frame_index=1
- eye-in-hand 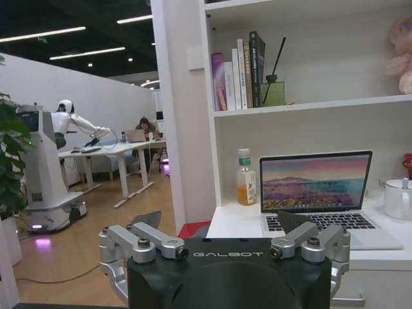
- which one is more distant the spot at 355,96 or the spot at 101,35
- the spot at 101,35
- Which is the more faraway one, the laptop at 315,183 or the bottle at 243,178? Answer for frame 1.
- the bottle
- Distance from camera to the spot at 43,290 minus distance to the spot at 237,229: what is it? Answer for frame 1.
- 40.0 in
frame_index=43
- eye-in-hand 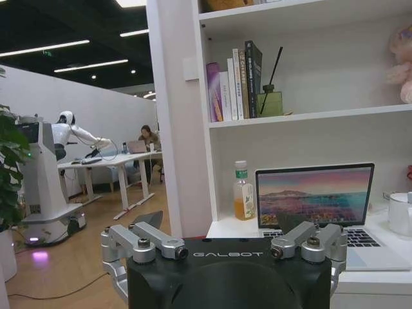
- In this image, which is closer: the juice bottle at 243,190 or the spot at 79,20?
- the juice bottle at 243,190
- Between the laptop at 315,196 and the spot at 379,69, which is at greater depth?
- the spot at 379,69
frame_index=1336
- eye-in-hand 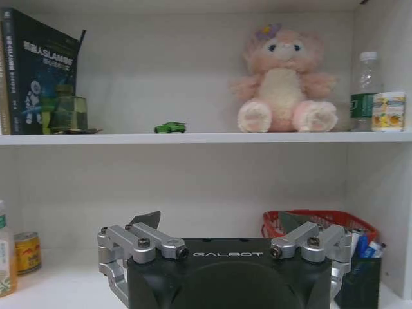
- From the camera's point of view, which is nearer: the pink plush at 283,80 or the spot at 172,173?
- the pink plush at 283,80
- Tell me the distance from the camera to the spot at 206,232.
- 29.5 in
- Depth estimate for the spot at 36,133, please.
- 22.8 in
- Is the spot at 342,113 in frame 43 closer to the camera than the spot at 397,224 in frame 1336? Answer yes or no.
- no
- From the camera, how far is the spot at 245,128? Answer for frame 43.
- 41.7 in
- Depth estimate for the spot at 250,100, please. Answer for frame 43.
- 33.9 in
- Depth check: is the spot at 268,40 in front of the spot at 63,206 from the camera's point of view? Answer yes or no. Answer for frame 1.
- yes
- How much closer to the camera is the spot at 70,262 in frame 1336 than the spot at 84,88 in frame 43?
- 164.7 in
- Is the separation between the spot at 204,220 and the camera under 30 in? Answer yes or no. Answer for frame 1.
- no
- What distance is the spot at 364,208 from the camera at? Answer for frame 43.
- 27.3 in
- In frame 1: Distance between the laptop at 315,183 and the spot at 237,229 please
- 10.4 in
